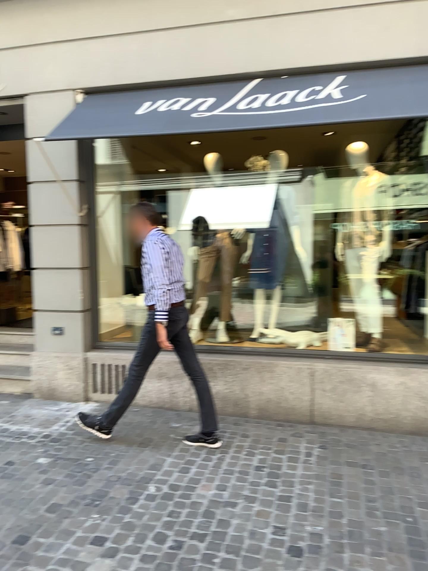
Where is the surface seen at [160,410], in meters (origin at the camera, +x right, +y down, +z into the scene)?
(-0.48, 1.12, 4.22)

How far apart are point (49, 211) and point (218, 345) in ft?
6.64

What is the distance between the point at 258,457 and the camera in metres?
3.40

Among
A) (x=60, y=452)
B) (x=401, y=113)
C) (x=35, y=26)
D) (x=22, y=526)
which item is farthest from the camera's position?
(x=35, y=26)

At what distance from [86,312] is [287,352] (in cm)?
192

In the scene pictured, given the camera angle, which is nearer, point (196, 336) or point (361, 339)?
point (361, 339)

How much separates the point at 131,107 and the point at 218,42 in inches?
35.8

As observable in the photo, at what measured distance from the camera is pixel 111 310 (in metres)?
4.98

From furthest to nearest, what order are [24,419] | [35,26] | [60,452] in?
[35,26] → [24,419] → [60,452]

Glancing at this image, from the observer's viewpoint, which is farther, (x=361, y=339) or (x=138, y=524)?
(x=361, y=339)

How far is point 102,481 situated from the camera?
121 inches

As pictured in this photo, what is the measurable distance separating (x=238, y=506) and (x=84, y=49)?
3.94 metres

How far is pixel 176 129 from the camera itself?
11.7ft

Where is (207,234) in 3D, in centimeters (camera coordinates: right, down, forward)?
(-8, -50, 479)

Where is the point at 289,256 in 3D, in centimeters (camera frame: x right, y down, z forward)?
(74, -27, 472)

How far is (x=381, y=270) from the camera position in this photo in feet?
14.1

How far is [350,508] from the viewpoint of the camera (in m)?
2.78

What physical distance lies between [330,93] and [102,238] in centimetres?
263

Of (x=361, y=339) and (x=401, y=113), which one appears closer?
(x=401, y=113)

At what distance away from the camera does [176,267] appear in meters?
3.41

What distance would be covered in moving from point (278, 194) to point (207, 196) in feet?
2.51

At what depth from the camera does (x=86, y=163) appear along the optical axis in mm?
4547

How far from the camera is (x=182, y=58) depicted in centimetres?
409
